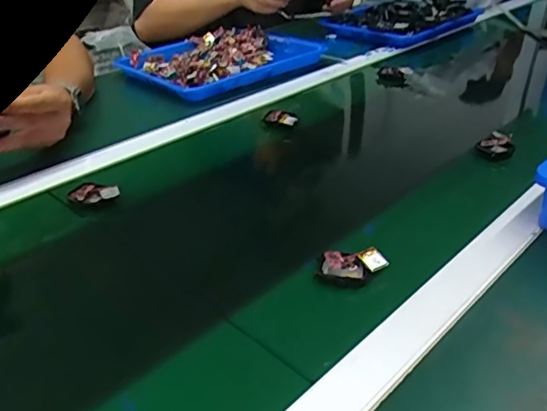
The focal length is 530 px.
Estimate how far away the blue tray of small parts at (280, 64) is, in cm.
99.5
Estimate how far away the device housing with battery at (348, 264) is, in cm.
46.7
